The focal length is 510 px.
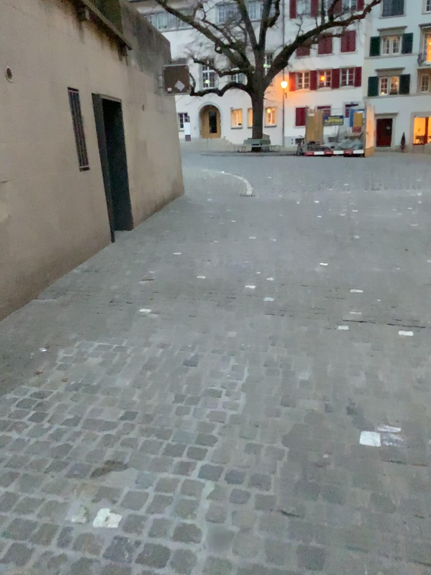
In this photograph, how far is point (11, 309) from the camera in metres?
4.09

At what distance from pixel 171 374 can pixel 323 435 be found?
100 centimetres

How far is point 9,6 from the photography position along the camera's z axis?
4.33m

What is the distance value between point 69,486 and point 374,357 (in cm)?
200

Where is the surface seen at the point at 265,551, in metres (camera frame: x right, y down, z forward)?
(0.17, 0.88, 1.72)

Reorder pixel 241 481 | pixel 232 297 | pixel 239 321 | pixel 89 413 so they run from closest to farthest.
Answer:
pixel 241 481 < pixel 89 413 < pixel 239 321 < pixel 232 297

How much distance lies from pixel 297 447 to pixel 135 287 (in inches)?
109

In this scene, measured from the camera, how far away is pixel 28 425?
97.3 inches

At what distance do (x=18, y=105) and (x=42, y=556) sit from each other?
379 cm

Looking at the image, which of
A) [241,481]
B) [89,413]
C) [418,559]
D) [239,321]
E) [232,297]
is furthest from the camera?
[232,297]

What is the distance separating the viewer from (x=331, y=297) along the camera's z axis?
442cm

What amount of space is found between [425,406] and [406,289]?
2.15m

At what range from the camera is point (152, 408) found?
8.60 feet

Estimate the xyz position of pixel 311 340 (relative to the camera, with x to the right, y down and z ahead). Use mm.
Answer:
(656, 363, 3482)

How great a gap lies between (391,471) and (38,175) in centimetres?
390

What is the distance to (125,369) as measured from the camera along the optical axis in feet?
10.1

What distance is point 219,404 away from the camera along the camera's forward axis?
2669 mm

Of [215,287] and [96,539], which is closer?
[96,539]

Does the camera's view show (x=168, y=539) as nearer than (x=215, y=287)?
Yes

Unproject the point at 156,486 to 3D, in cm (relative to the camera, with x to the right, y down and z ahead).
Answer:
(-23, 78, 204)

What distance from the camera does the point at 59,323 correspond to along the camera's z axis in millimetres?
3843

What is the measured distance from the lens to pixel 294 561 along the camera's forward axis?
1680mm
